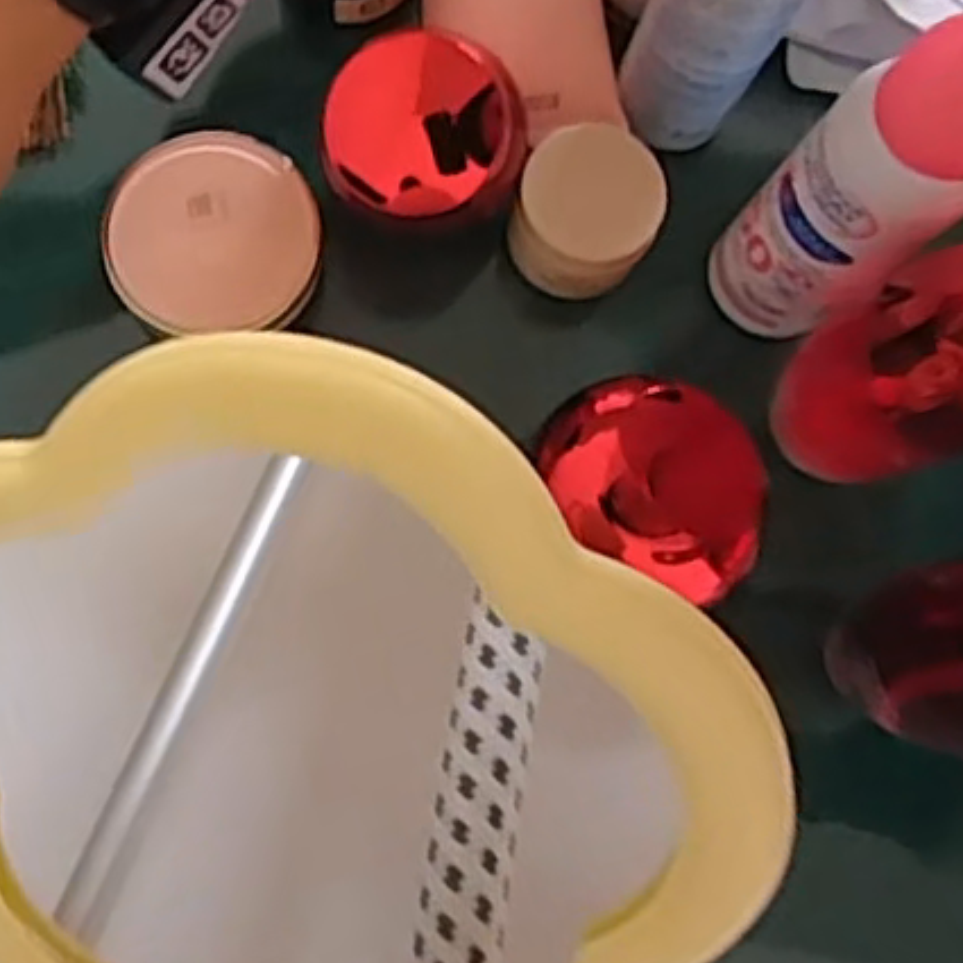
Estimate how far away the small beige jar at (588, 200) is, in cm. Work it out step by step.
Edge pixels: (587, 122), (587, 300)
Actual span ≈ 6.1 cm
Span in the image = 300 − 122 = 178 px
Focal length ≈ 1290 px
Depth = focal length × actual span / span in the image = 1290 × 6.1 / 178 = 44.2 cm
